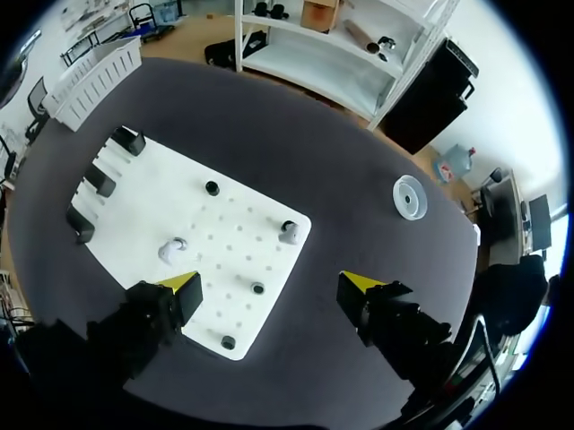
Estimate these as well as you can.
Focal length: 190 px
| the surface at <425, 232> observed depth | 20.6 cm |
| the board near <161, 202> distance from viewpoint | 16.8 cm |
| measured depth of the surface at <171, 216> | 16.6 cm |
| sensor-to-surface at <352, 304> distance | 8.5 cm |
